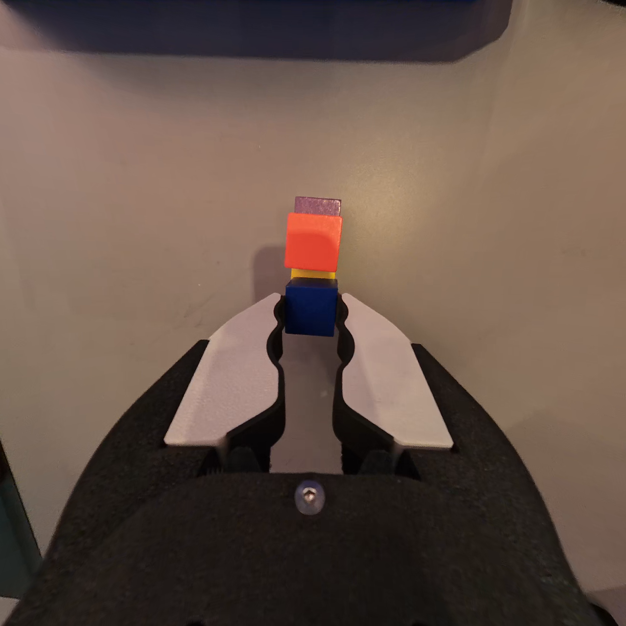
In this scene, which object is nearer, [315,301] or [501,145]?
[315,301]

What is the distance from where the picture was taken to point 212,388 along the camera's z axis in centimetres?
7.5

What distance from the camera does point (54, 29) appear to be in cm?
14.9

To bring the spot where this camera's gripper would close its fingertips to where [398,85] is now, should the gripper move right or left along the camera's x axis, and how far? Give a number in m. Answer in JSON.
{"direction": "right", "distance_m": 0.048}

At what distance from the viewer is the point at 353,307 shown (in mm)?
115

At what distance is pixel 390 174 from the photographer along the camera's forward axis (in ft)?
0.513

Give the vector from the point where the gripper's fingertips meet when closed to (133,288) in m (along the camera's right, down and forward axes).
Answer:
(-0.127, -0.010, 0.044)

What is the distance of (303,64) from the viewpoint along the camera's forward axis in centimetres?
14.5

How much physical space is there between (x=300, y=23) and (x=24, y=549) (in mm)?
519

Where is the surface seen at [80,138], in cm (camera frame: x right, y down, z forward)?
(-14.5, -10.9, 16.4)

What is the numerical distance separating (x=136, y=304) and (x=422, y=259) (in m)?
0.202

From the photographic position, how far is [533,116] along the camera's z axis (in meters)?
0.143

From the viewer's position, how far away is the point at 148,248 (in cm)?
17.9

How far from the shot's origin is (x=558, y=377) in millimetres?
181

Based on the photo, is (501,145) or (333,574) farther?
(501,145)

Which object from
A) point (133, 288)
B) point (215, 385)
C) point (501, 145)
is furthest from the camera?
point (133, 288)

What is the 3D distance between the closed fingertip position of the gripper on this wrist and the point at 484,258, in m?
0.114

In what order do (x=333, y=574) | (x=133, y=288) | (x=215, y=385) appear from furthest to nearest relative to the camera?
(x=133, y=288) → (x=215, y=385) → (x=333, y=574)

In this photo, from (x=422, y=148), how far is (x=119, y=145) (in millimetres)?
184

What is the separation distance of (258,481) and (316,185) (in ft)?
0.514

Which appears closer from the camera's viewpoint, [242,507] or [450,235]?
[242,507]

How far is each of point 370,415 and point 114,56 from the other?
0.231m

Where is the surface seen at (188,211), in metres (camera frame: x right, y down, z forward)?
(-0.081, -0.066, 0.171)

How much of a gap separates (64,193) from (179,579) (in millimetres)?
230

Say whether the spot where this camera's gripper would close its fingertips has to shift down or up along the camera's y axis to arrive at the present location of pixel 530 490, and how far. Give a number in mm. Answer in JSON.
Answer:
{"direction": "down", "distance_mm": 45}

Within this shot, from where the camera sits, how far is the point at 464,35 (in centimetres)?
13.6

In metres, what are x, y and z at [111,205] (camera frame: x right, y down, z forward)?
(-0.133, -0.071, 0.173)
